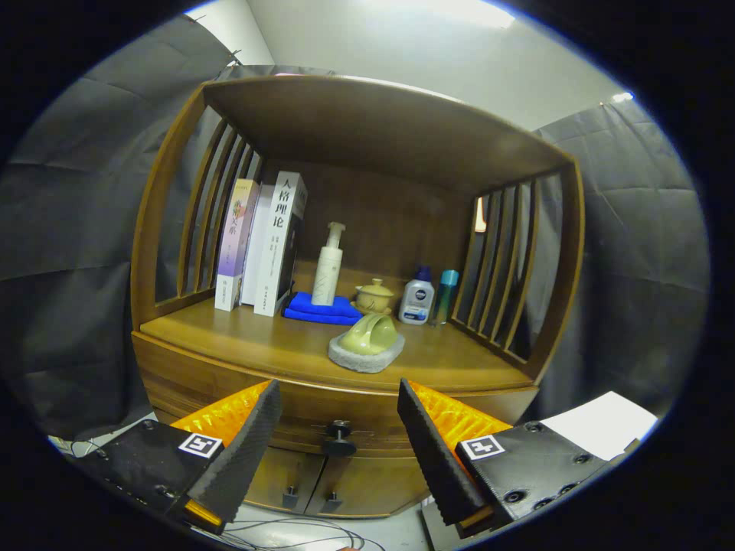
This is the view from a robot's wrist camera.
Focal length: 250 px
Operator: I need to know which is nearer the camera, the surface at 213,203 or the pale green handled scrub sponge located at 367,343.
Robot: Going with the pale green handled scrub sponge located at 367,343.
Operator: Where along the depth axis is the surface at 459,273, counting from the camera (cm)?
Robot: That's 59.3 centimetres.
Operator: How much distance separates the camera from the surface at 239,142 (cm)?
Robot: Roughly 36.4 centimetres from the viewpoint.
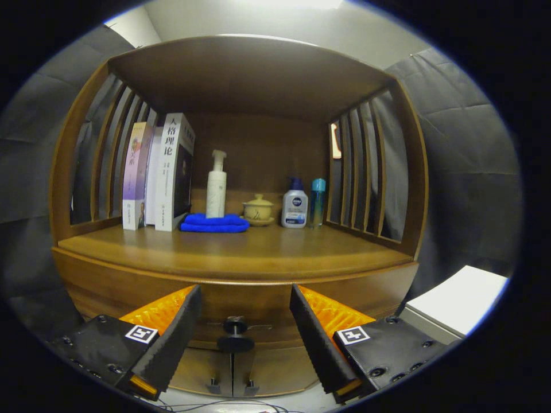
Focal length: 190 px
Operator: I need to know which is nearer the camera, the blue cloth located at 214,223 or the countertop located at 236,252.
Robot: Going with the countertop.
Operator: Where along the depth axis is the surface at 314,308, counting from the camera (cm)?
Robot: That's 10.9 centimetres.
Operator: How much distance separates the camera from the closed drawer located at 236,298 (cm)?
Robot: Roughly 16.1 centimetres from the viewpoint.
